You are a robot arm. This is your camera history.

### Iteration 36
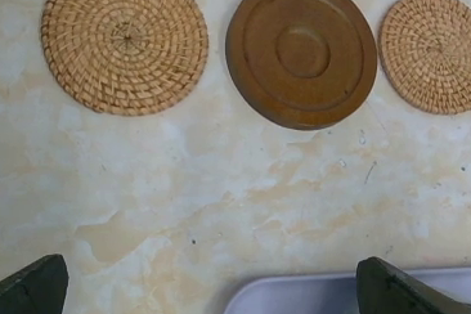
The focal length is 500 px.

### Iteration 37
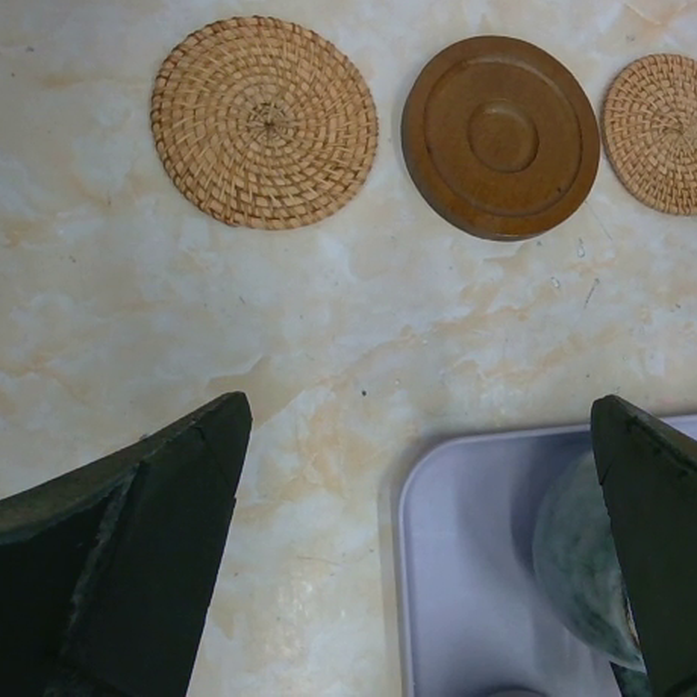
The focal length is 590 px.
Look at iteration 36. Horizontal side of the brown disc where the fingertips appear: left
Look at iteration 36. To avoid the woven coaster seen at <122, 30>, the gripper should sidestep right.
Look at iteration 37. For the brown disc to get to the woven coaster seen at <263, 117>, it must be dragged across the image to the left.
